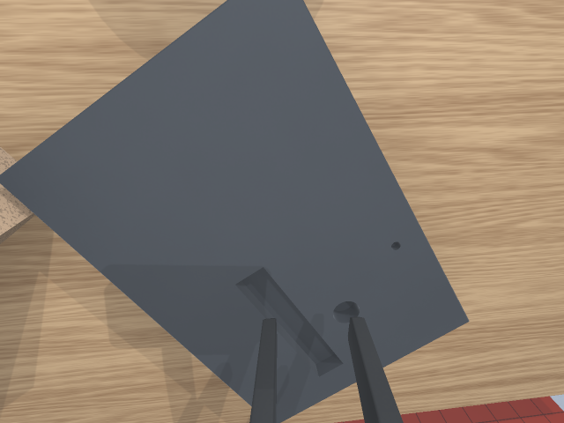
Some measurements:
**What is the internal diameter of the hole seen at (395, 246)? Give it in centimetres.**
0.4

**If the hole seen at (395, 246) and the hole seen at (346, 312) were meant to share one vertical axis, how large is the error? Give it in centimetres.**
4.1

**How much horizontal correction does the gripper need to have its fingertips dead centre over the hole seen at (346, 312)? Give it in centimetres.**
3.1

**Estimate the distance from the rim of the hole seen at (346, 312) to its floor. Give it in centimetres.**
0.9

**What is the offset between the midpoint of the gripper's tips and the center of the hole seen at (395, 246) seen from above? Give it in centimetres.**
4.6

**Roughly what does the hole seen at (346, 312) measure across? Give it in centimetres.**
1.3

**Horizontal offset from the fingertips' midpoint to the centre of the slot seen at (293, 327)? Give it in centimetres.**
2.8

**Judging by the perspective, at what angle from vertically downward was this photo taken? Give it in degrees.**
24

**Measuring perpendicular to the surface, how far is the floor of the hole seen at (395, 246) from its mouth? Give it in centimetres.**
0.4

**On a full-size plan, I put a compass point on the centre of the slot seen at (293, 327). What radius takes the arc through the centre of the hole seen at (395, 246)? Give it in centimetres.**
6.3

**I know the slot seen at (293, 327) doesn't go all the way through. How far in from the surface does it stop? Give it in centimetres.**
0.8

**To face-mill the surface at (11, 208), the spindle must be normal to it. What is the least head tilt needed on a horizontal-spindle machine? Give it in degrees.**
0

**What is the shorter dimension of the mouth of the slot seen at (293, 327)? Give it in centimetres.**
1.5

